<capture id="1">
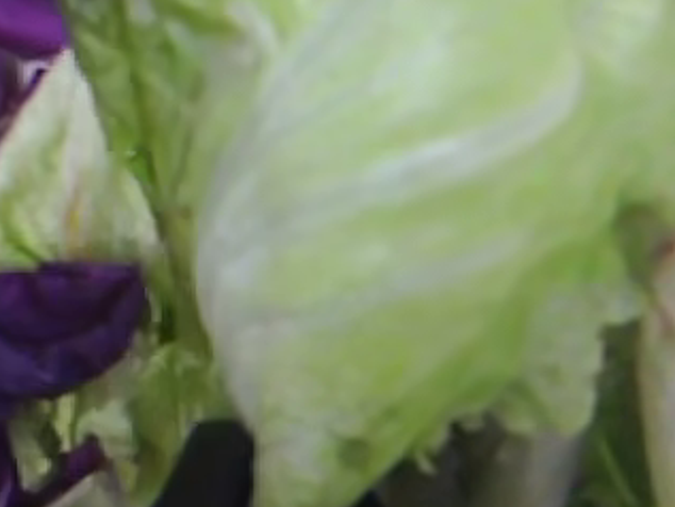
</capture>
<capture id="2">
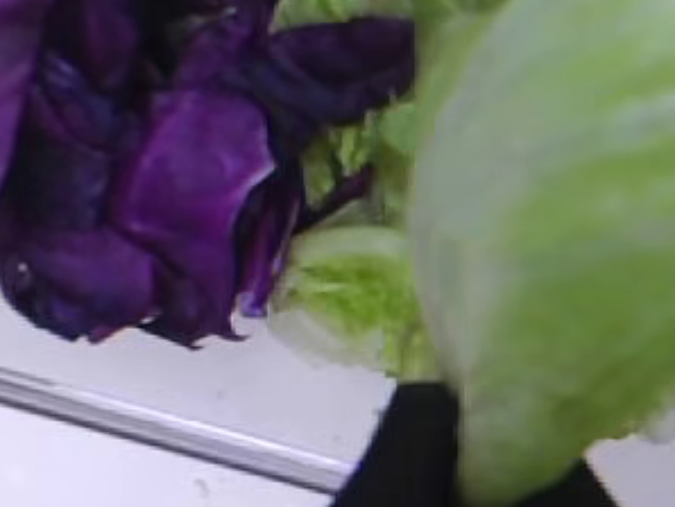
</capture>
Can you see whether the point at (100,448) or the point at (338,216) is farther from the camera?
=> The point at (100,448)
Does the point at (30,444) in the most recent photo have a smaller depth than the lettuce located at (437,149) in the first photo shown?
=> Nope
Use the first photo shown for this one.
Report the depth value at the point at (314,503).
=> Roughly 3.7 in
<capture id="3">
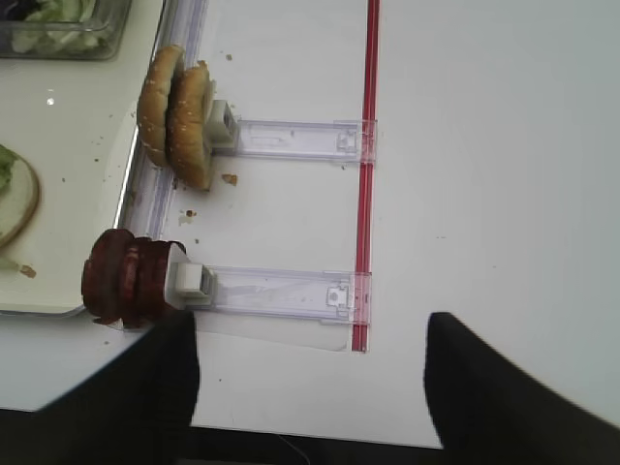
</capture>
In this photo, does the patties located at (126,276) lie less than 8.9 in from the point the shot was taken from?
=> Nope
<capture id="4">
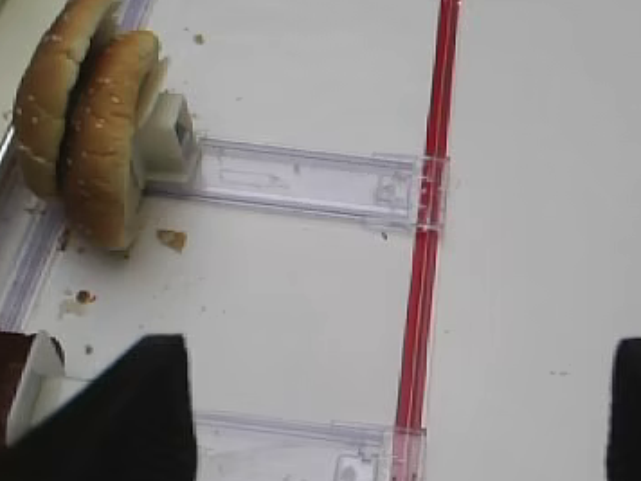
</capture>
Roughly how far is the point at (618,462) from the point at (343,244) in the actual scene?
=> Roughly 11.0 in
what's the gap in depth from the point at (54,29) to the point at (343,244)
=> Roughly 2.4 in
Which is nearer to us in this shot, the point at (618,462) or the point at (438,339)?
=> The point at (618,462)
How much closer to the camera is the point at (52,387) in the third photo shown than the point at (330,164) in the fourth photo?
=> 3.1 in
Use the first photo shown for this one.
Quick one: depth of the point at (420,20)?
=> Roughly 3.2 in
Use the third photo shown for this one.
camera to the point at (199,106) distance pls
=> Roughly 12.8 in
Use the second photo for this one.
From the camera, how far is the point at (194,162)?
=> Roughly 7.3 in
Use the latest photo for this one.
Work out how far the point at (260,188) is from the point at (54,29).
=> Roughly 4.6 in
